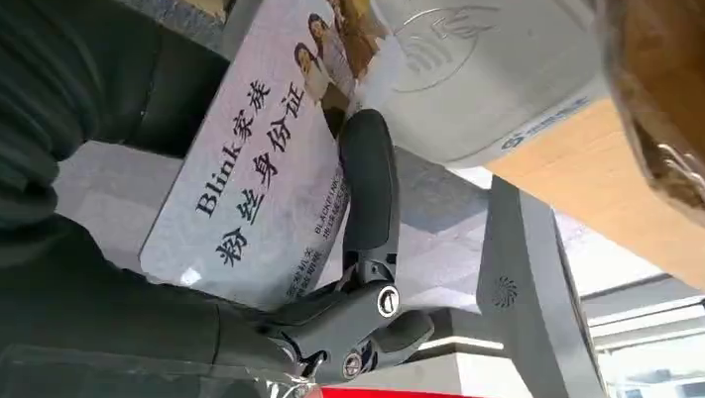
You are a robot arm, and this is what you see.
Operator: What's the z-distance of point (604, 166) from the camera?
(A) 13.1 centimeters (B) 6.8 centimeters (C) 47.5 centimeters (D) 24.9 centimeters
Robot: (D) 24.9 centimeters
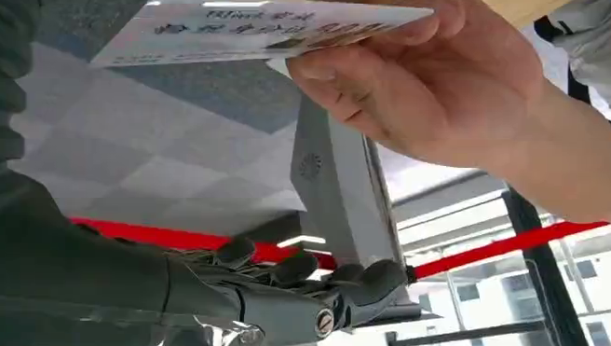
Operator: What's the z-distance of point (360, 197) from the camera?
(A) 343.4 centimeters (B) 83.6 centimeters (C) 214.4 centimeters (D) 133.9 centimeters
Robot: (D) 133.9 centimeters
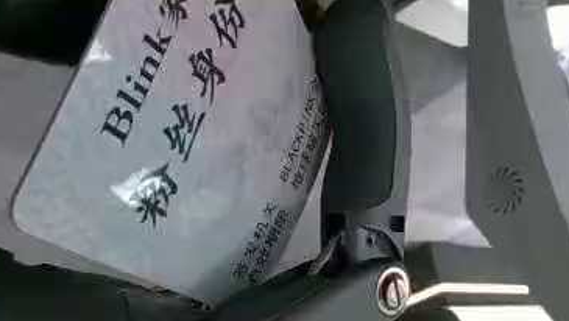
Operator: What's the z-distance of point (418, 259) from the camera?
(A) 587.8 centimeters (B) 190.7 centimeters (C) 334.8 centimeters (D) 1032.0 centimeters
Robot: (C) 334.8 centimeters
